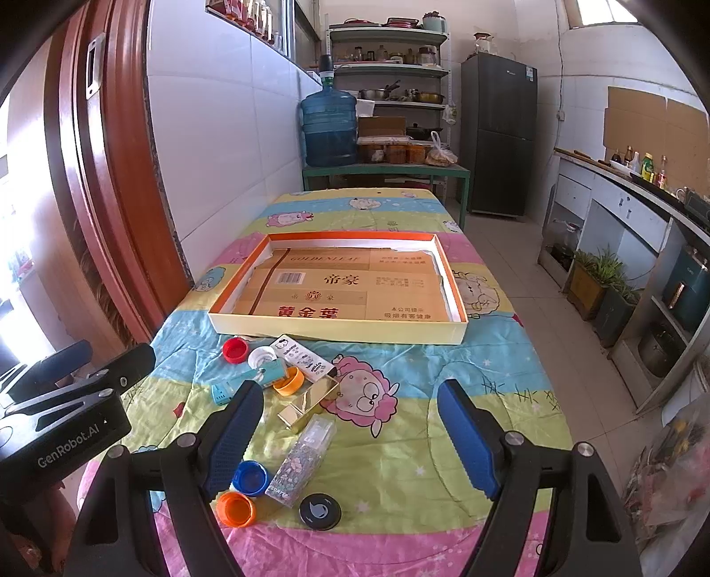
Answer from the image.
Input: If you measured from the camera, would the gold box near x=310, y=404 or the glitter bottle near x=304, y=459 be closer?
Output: glitter bottle
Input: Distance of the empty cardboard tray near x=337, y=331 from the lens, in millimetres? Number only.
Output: 288
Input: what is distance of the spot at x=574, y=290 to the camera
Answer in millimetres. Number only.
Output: 1070
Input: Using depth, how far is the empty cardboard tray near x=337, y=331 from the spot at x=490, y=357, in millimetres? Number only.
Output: 171
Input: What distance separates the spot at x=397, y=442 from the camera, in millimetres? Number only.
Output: 205
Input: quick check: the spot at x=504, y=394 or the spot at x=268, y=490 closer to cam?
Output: spot at x=268, y=490
